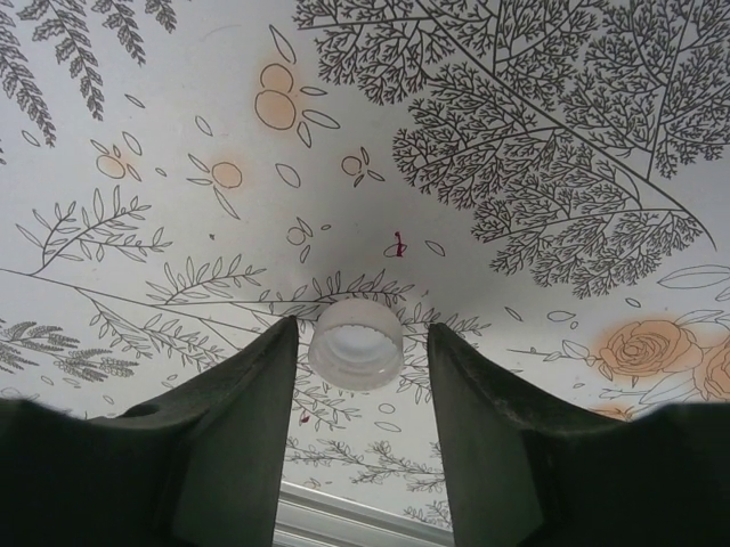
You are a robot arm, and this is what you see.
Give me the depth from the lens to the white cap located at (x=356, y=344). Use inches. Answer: 5.7
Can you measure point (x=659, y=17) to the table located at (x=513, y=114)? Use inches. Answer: 1.4
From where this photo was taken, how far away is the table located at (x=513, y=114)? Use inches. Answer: 4.5
